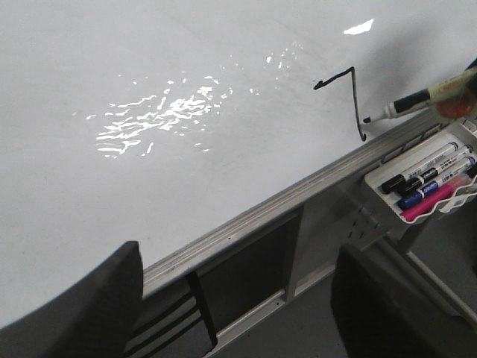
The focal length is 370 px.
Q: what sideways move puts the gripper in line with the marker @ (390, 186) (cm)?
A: Right by 21.3 cm
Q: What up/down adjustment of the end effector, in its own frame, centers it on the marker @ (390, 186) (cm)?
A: Down by 13.4 cm
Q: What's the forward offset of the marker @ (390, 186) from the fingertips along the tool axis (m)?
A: Around 0.365 m
